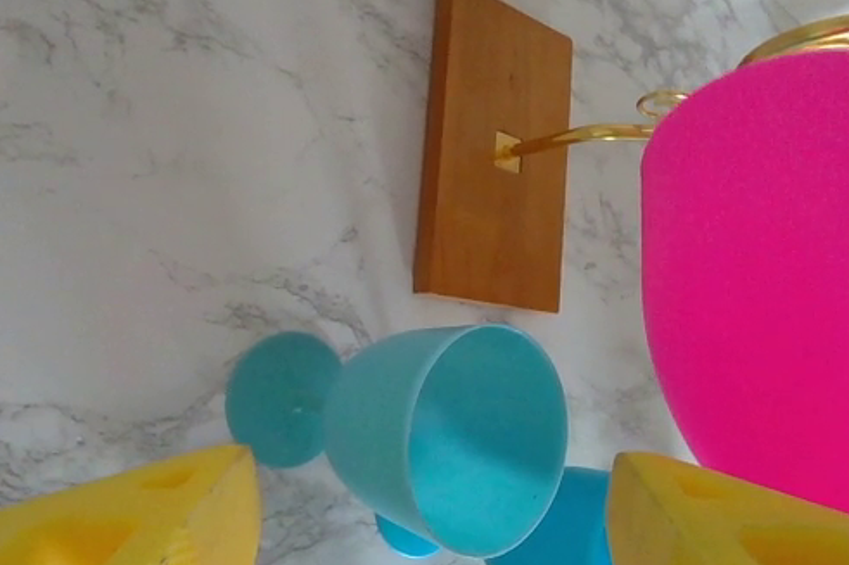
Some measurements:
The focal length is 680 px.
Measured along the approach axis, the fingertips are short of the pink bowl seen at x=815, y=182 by 7.1cm.
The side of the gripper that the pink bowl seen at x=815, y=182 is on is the right.
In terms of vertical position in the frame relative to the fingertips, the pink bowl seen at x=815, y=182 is further up.
